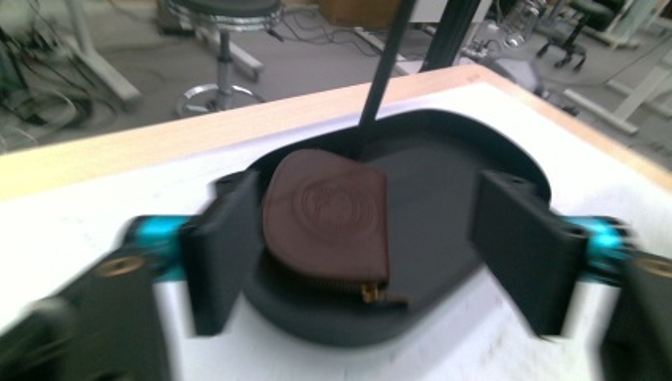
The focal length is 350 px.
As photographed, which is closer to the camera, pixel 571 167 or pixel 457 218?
pixel 457 218

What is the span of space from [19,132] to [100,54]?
578 mm

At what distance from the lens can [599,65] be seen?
10.365ft

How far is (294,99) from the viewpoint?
409 millimetres

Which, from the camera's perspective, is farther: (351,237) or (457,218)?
(457,218)

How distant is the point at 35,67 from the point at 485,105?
1.652 m

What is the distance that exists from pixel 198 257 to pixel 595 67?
398.1 cm

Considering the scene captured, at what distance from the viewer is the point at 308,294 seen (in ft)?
0.695

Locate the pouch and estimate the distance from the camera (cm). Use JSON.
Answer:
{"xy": [328, 215], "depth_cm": 22.5}

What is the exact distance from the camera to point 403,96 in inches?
18.41

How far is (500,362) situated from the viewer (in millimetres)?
210

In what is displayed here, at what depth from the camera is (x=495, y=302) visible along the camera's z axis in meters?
0.240

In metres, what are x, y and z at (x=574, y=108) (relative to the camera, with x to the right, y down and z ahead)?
(1.621, -0.557, 2.322)

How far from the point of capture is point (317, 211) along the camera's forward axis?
22.5 cm

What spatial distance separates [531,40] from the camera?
3.281m

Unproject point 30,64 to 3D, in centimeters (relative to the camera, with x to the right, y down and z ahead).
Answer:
(-119.1, -49.2, 133.3)

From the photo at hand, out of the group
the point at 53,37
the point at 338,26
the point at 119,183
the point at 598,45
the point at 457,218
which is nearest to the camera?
the point at 119,183

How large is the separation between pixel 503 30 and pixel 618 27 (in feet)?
5.302
